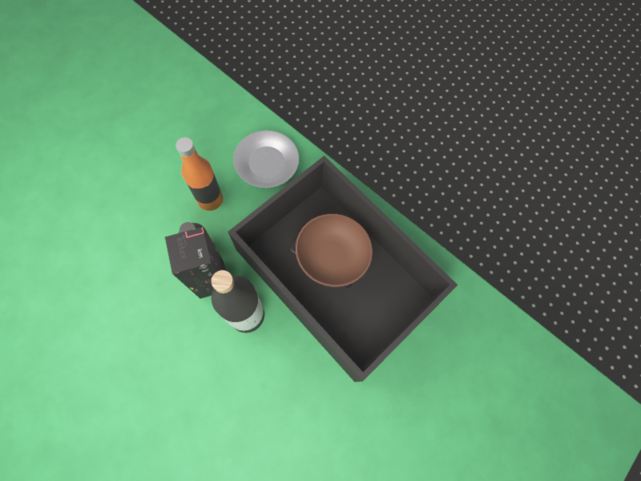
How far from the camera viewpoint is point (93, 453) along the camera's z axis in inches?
30.93

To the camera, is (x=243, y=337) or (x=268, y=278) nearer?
(x=268, y=278)

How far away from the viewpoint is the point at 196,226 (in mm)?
832

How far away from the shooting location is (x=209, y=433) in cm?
80.6

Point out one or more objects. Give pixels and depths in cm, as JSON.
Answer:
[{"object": "box", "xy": [194, 260], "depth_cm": 70.4}, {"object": "bottle", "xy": [236, 301], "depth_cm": 66.7}, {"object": "bowl", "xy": [333, 250], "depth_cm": 87.4}]

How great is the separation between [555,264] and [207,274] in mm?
1743

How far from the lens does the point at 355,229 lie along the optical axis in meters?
0.872

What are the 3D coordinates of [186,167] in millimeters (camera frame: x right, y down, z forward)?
(-259, -140, 803)

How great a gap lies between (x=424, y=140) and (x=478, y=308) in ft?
4.529

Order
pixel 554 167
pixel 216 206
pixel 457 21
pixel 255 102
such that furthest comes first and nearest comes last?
pixel 457 21
pixel 554 167
pixel 255 102
pixel 216 206

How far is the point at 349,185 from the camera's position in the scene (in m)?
0.865

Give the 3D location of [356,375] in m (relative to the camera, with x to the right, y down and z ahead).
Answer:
(0.066, 0.243, 0.749)

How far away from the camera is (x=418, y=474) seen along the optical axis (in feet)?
2.623

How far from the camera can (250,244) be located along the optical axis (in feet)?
3.060

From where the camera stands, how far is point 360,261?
33.82 inches

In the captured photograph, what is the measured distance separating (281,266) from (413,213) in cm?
119.4

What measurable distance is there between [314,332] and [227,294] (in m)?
0.246
